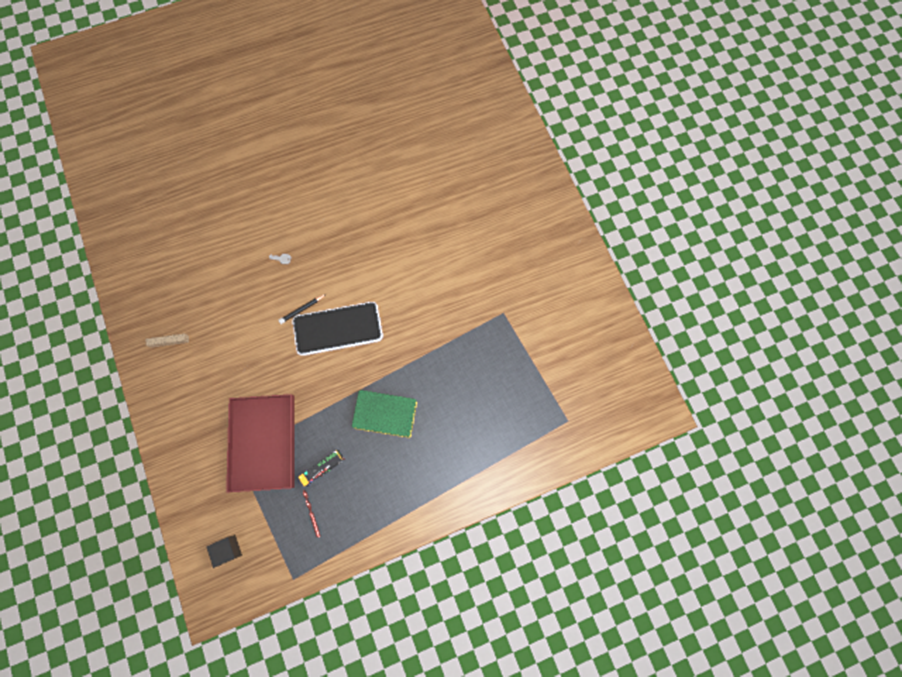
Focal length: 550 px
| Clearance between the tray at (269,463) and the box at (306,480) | 12 mm |
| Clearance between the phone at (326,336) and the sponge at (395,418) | 83 mm |
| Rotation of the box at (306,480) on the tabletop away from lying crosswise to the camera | 36° |
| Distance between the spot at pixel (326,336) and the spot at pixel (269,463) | 228 mm |
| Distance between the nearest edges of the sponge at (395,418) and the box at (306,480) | 43 mm |
